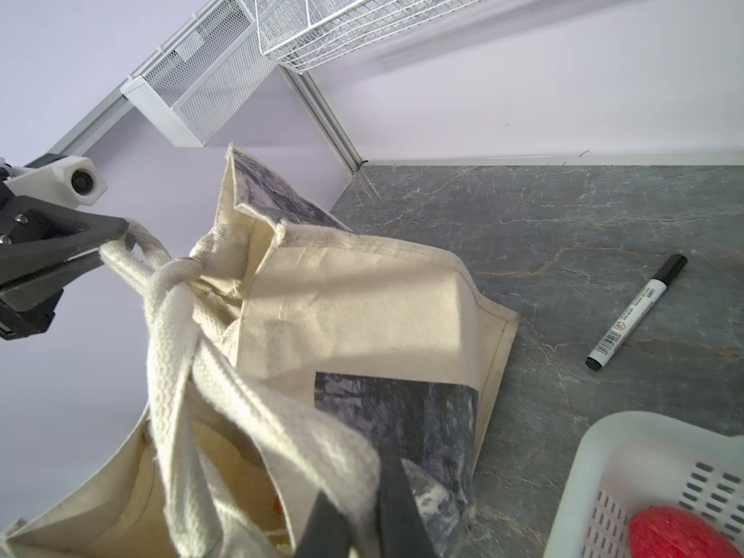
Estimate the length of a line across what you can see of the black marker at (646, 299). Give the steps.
True size: about 13.8 cm
Edges: (590, 368), (682, 255)
Size in pixels = sqrt((682 - 590)^2 + (368 - 255)^2) = 146 px
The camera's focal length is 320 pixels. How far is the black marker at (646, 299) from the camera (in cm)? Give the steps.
Distance from the camera = focal length * true size / size in pixels = 320 * 13.8 / 146 = 30.2 cm
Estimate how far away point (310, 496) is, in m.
0.071
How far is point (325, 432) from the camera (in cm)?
7.9
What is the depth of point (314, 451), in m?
0.075
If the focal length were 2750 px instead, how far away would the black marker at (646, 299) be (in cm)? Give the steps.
Distance from the camera = focal length * true size / size in pixels = 2750 * 13.8 / 146 = 259.9 cm
